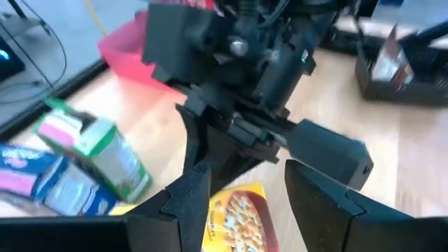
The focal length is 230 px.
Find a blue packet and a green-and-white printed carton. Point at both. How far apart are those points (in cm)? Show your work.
Blue packet: pixel (40, 176), depth ≈ 17.4 cm
Green-and-white printed carton: pixel (81, 135), depth ≈ 19.6 cm
Offset in the image plane ≈ 3.6 cm
Depth offset = 19.6 - 17.4 = 2.2 cm
Total distance = √(offset in the image plane² + depth offset²) = √(3.6² + 2.2²) = 4.2 cm
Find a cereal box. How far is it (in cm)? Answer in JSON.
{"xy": [239, 232], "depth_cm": 16.0}
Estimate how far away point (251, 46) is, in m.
0.118
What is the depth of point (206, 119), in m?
0.161
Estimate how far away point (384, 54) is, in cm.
34.2
